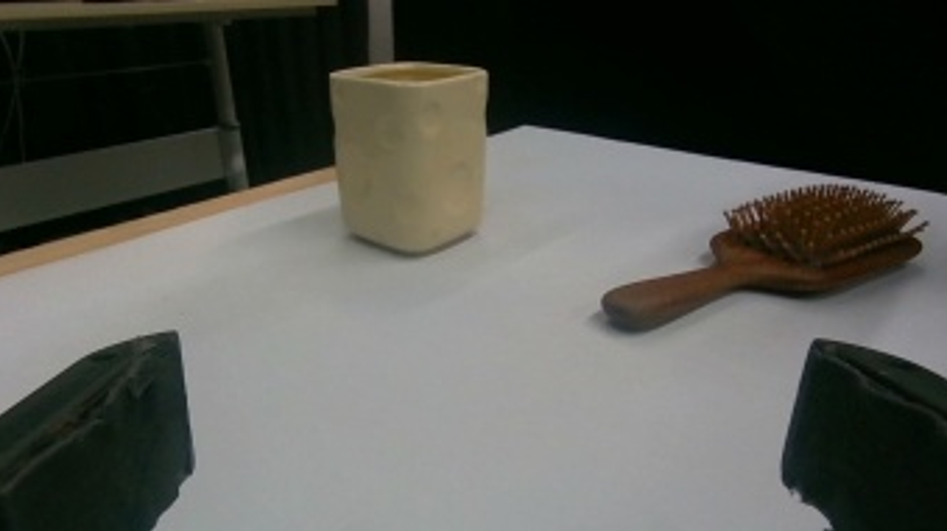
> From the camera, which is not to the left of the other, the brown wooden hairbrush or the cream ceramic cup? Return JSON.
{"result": "the brown wooden hairbrush"}
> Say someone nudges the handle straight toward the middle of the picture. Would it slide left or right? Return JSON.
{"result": "left"}
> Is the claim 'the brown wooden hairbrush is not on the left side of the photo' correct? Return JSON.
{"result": "yes"}
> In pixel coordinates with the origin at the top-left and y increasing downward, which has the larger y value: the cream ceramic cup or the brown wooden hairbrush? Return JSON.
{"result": "the brown wooden hairbrush"}
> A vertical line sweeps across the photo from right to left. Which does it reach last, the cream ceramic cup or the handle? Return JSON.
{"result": "the cream ceramic cup"}
